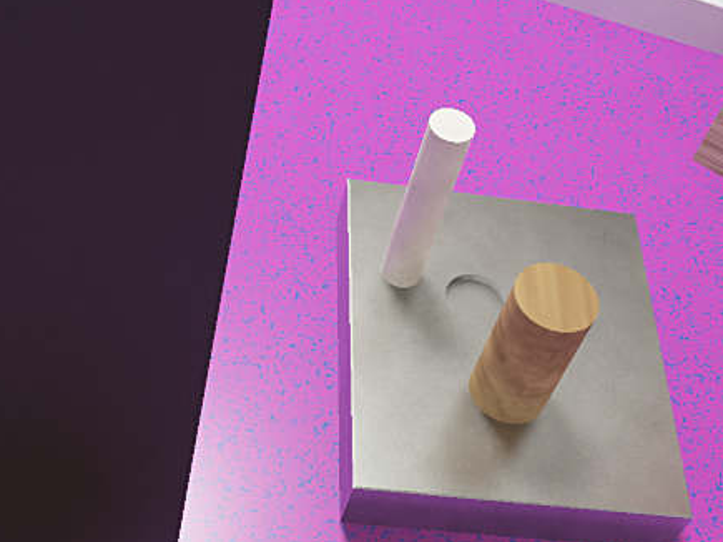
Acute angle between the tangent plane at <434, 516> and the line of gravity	0 deg
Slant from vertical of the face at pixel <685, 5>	1 deg
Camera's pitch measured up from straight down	42 deg
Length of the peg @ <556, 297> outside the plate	5 cm
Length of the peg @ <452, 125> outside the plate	7 cm
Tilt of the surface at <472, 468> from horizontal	0 deg
